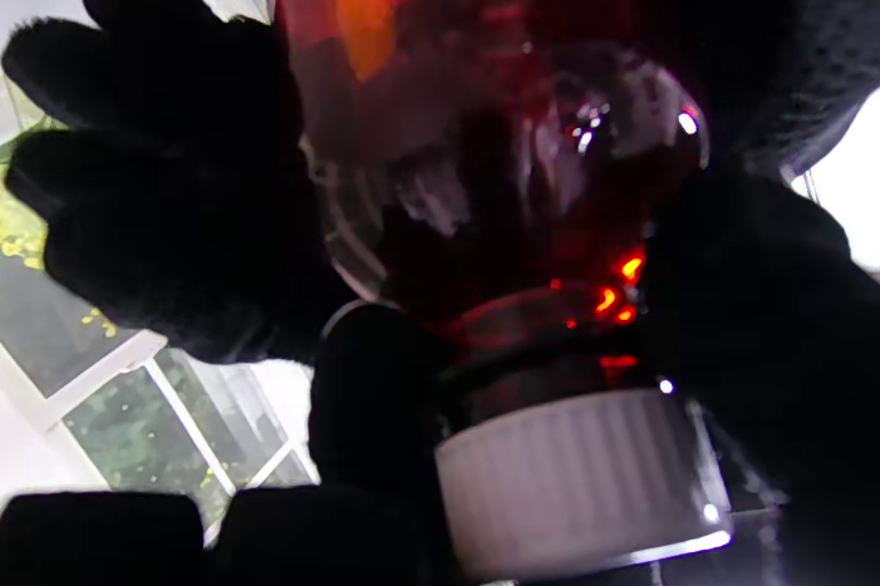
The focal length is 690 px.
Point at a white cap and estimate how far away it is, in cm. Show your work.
Position in the image: (585, 492)
Edge pixels: (566, 400), (597, 569)
Size in pixels = √((597 - 566)² + (569 - 400)²) = 172 px
Real size ≈ 2.0 cm
Distance from the camera = focal length · real size / size in pixels = 690 · 2.0 / 172 = 8.0 cm
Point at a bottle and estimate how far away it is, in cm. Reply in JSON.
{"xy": [506, 122], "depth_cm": 9.2}
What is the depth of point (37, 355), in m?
0.508
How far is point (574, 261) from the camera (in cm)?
9.3
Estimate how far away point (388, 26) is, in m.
0.097
